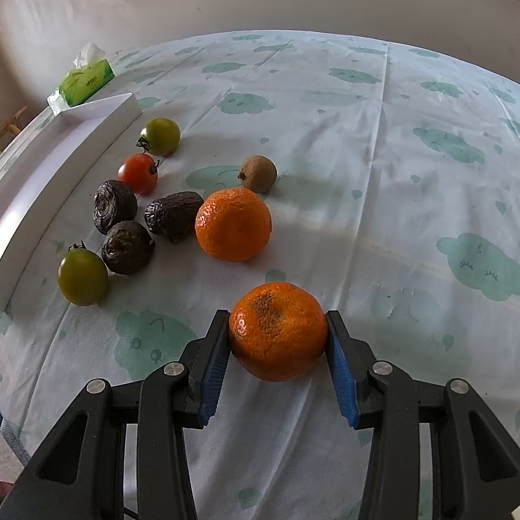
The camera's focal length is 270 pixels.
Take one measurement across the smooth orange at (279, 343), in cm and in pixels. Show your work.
Actual size ≈ 4.0 cm
Edges: (266, 283), (288, 379)
Apparent size = √((288 − 266)² + (379 − 283)²) = 98 px
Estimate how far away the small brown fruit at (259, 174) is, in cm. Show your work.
Actual size ≈ 2.4 cm
Edges: (241, 166), (275, 181)
Apparent size = √((275 − 241)² + (181 − 166)²) = 37 px
Depth = focal length × actual size ÷ apparent size = 270 × 2.4 ÷ 37 = 17.5 cm
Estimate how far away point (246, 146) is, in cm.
20.5
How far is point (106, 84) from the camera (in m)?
0.40
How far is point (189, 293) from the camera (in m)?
0.14
